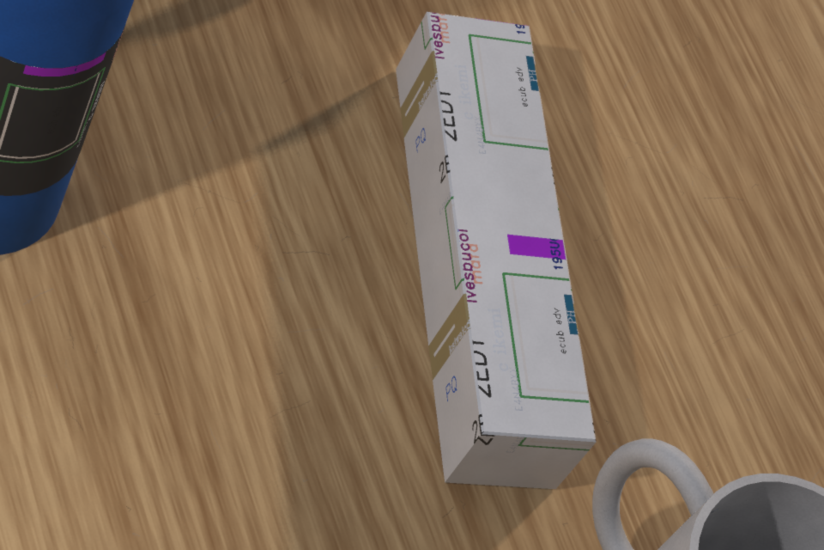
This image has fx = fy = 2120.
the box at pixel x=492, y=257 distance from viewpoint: 80 cm
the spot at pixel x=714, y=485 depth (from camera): 83 cm
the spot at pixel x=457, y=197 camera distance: 81 cm
